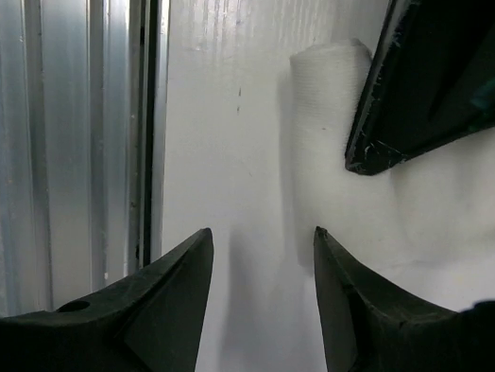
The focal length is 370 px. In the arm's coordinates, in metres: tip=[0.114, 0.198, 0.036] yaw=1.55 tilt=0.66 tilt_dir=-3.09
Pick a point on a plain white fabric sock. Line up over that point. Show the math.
Plain white fabric sock: pixel (461, 203)
Spot straight below the gripper: (267, 217)
Offset right in the picture ~ 0.090 m
Offset up in the picture ~ 0.009 m
Picture right, in the arm's axes = (cos(yaw), sin(yaw)) = (cos(1.55), sin(1.55)) = (0.021, 1.000)
Picture up, in the arm's axes = (-sin(yaw), cos(yaw)) = (-1.000, 0.021)
Move = offset right * picture right + offset up * picture up = 0.090 * (0.021, 1.000) + 0.009 * (-1.000, 0.021) = (-0.007, 0.090) m
New position = tip + move = (0.114, 0.198) + (-0.007, 0.090) = (0.107, 0.288) m
Distance to move = sqrt((-0.007)**2 + 0.090**2) = 0.090 m
Lined up before the move (within 0.02 m)? 0.090 >= 0.02, so no
